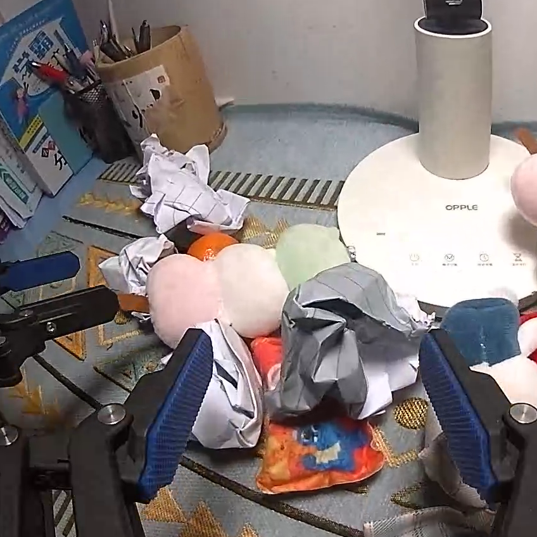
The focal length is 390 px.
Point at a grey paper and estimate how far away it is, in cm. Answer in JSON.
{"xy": [351, 344], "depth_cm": 13.9}
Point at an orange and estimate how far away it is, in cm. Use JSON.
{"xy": [207, 247], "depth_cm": 22.0}
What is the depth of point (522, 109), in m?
0.266
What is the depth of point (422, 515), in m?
0.114
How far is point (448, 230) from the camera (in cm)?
21.9
